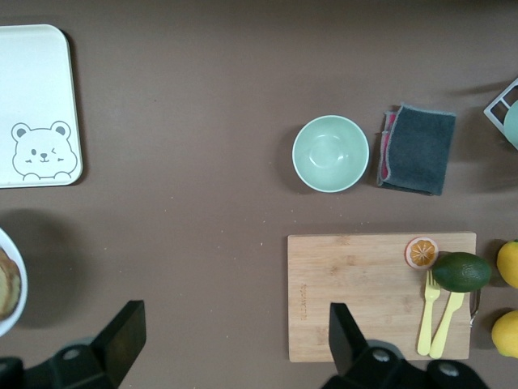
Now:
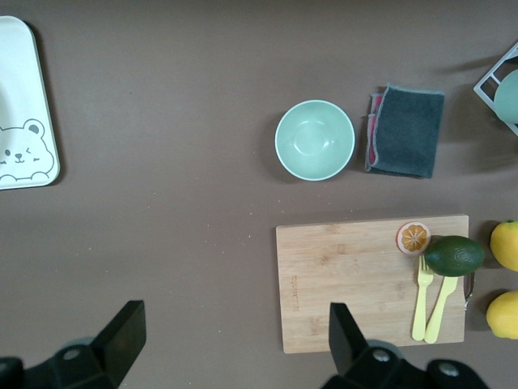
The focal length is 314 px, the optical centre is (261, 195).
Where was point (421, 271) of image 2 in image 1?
[428, 286]
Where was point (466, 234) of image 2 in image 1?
[473, 251]
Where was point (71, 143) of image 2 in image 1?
[95, 145]
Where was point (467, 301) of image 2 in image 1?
[472, 318]
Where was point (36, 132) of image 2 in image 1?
[63, 133]
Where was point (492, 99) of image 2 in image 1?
[502, 122]
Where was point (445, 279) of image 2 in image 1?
[452, 294]
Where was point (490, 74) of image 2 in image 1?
[500, 99]
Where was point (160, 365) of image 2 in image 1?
[166, 368]
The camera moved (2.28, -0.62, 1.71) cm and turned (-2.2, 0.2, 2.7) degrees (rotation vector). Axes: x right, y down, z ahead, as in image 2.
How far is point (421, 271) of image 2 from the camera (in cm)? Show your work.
In image 1: (428, 286)
Lens distortion: small
Corrected for the turn = (428, 286) rotated by (2.2, -0.2, -2.7) degrees = (429, 265)
Parallax in x = 429 - 421 = 8 px, too small to triangulate
Depth ≈ 53.7 cm
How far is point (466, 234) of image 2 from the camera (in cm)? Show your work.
In image 1: (473, 251)
Lens distortion: small
Corrected for the turn = (473, 251) rotated by (2.2, -0.2, -2.7) degrees = (472, 229)
Parallax in x = 472 - 466 = 6 px, too small to triangulate
Depth ≈ 53.5 cm
